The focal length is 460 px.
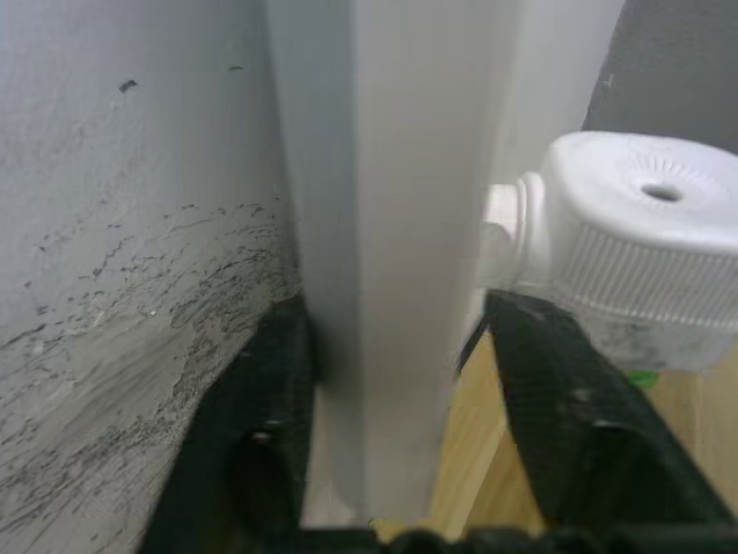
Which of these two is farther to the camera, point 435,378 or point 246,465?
point 435,378

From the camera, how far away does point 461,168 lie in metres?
0.06

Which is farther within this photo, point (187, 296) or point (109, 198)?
point (187, 296)

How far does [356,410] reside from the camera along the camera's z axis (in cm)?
9.7

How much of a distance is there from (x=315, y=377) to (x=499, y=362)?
36 mm

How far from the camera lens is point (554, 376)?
67mm

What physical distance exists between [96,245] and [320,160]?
0.04 meters

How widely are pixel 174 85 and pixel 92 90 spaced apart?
0.01 meters

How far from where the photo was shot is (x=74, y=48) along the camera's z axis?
0.06 m

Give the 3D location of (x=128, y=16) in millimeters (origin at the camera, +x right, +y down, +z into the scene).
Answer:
(-34, -37, 64)

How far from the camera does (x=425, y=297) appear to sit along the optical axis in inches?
3.04

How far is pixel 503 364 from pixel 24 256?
0.08 metres

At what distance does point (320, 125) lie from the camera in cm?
6.5

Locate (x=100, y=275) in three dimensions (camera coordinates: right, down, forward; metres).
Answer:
(-0.044, 0.000, 0.074)

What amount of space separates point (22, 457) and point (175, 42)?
7.7 centimetres

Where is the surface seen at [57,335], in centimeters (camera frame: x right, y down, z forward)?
(-5.1, 1.0, 7.5)

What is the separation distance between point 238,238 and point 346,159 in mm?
41

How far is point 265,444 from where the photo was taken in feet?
0.20

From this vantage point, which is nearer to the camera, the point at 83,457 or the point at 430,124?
the point at 430,124

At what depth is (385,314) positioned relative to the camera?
7.9cm

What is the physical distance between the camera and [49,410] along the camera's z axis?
3.16 inches
